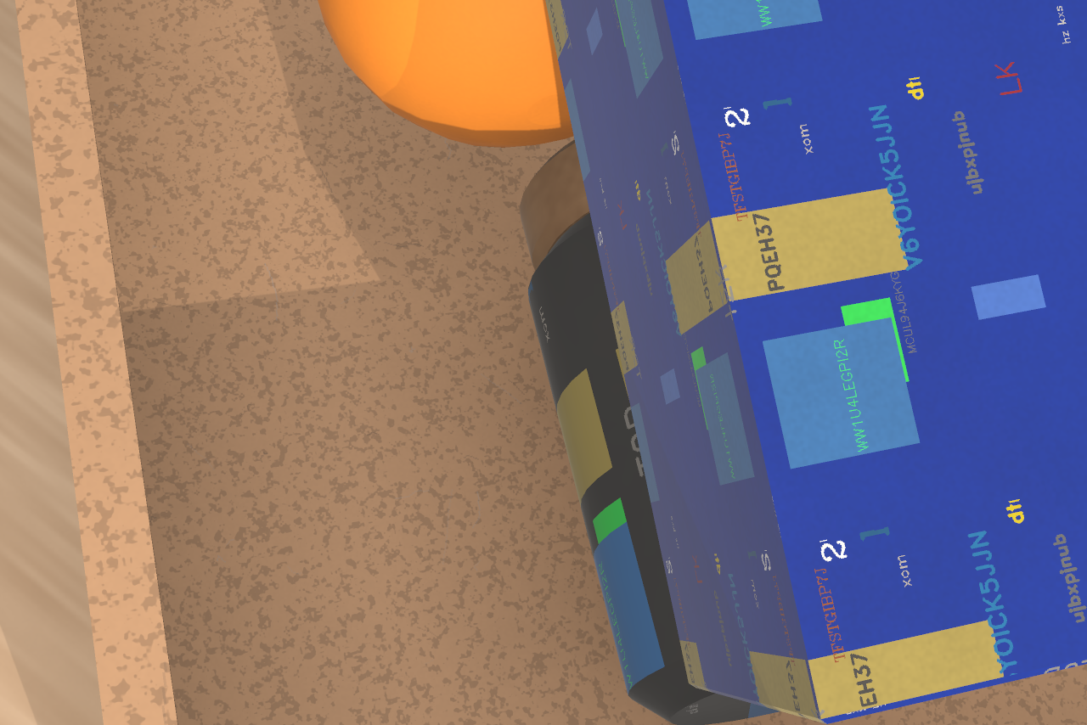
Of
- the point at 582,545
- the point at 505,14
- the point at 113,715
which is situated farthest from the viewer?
the point at 582,545

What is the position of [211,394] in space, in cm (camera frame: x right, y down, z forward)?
(-6.5, 0.6, 30.3)

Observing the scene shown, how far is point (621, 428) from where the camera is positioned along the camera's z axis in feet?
0.87

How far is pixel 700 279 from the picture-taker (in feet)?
0.60

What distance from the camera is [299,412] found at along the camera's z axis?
30.5 centimetres

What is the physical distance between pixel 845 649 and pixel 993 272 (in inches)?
1.86

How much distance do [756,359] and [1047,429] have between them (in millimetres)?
35

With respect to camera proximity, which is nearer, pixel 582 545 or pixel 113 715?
pixel 113 715

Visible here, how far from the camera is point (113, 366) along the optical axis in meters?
0.18

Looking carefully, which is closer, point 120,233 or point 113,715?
point 113,715

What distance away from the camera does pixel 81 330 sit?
17.9 centimetres

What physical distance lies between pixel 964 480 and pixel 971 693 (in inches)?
5.76

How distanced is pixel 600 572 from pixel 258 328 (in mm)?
89

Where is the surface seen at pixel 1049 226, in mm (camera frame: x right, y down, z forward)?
(60, -16, 181)

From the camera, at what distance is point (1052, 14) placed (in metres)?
0.18

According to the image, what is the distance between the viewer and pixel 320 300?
1.036 feet

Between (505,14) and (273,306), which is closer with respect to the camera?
(505,14)

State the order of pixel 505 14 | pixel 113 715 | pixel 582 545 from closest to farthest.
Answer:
pixel 113 715
pixel 505 14
pixel 582 545

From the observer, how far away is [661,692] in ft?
0.85

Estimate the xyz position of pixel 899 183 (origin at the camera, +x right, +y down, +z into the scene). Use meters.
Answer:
(0.042, -0.021, 0.179)

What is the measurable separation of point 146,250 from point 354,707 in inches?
4.04

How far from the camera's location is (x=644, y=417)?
0.23 m
